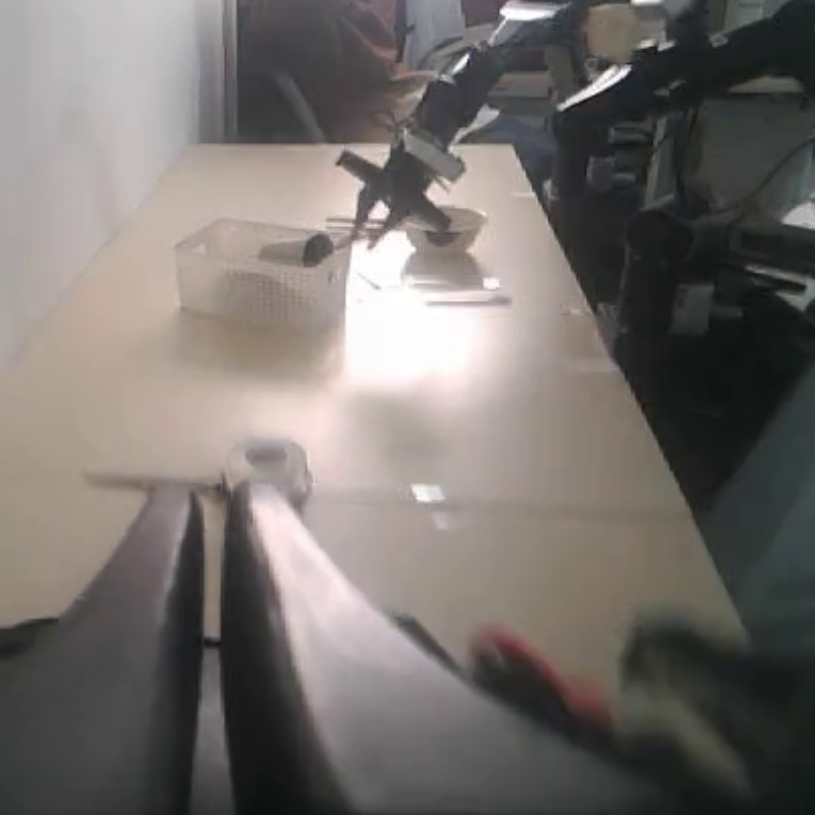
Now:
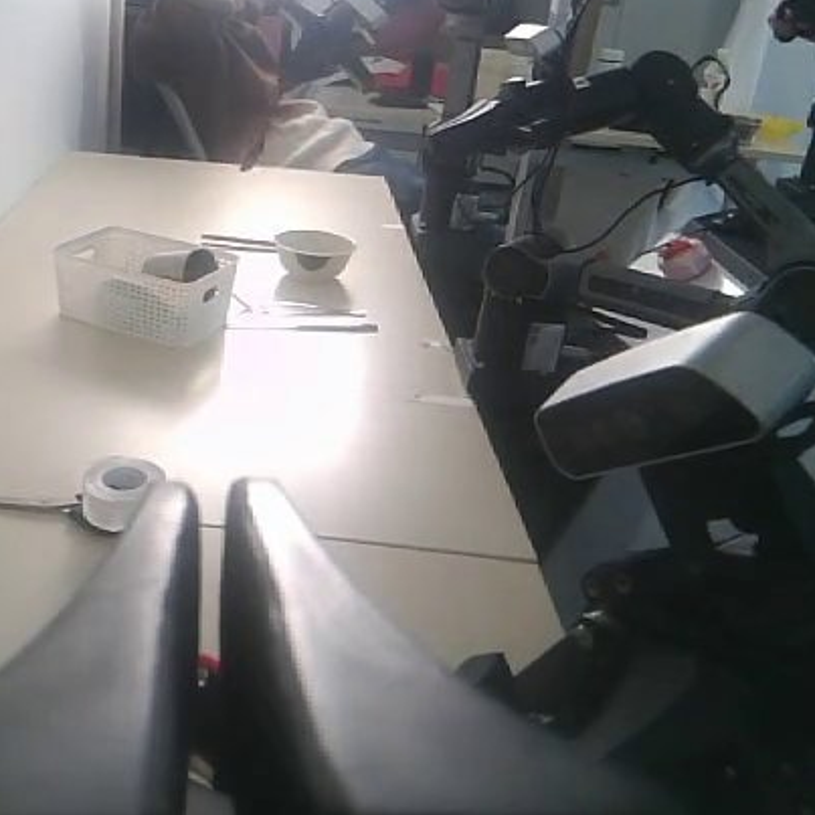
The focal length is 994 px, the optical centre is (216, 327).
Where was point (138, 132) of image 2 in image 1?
[254, 118]
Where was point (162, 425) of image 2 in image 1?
[295, 404]
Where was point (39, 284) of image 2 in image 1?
[169, 275]
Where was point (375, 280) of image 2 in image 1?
[507, 250]
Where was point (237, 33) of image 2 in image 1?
[350, 14]
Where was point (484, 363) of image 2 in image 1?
[629, 327]
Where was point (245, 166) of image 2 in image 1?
[364, 145]
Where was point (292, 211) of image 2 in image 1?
hidden
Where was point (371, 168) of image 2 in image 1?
[497, 137]
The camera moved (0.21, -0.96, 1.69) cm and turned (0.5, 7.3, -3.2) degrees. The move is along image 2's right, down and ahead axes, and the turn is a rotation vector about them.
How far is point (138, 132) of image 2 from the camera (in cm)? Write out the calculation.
Same point in image 1: (254, 118)
Lens distortion: small
Corrected for the turn = (254, 118) rotated by (-0.5, -7.3, 3.2) degrees = (139, 125)
Shift in y = 125 - 132 = -7 px, too small to triangulate
Depth ≈ 213.7 cm
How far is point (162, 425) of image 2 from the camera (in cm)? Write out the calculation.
Same point in image 1: (295, 404)
Lens distortion: small
Corrected for the turn = (295, 404) rotated by (-0.5, -7.3, 3.2) degrees = (164, 413)
Shift in y = 413 - 425 = -12 px
Pixels from centre = 413 - 327 = 86 px
Depth = (focal length · move down - pixels from centre · move ahead) / shift = (994 · (-0.96) - 86 · 1.69) / (-12) = (-954.24 - 145.34) / (-12) = -1099.58 / (-12) = 91.6 cm
